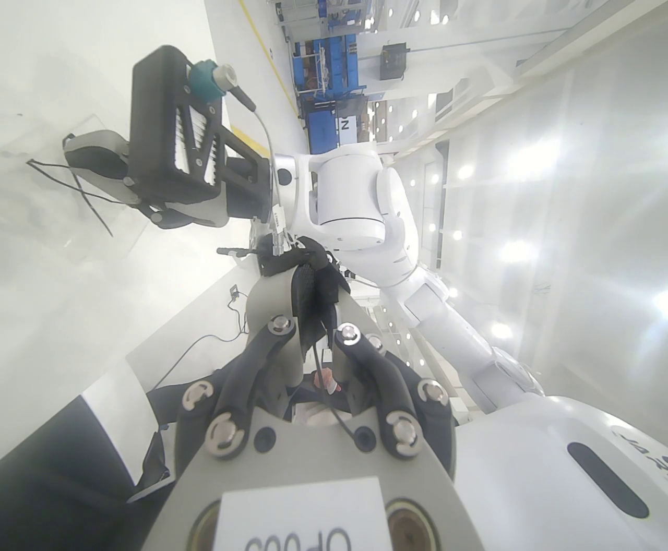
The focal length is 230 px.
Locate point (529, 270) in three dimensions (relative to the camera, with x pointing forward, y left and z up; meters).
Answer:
(4.291, -3.844, 0.061)

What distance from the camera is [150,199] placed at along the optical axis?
0.637 feet

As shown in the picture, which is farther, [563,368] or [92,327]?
[563,368]

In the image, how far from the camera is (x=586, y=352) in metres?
3.68

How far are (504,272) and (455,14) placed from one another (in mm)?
4978

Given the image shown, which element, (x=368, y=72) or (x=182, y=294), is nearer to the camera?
(x=182, y=294)

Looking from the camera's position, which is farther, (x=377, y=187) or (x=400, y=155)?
(x=400, y=155)

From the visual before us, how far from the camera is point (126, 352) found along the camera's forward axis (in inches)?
10.24

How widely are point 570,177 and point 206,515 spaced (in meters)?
5.58

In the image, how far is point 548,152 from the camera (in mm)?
3902

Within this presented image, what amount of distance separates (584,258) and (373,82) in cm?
506.2

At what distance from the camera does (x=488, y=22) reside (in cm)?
417.9

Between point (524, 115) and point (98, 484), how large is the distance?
640.4cm

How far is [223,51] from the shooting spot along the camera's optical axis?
2.03 m

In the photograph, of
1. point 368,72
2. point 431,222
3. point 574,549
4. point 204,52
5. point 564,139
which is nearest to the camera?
point 574,549

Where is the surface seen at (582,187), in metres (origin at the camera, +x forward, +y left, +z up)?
(3.553, -3.979, 1.324)

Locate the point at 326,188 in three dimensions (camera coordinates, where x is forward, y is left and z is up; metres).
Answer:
(0.237, -0.005, 0.087)

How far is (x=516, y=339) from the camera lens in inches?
181.04

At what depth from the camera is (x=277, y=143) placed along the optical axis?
3592mm

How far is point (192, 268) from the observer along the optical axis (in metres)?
0.39

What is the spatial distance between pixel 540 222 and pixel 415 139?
3489 millimetres

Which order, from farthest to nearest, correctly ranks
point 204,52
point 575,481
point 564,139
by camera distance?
point 564,139 → point 204,52 → point 575,481

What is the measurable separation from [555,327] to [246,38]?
6196 mm
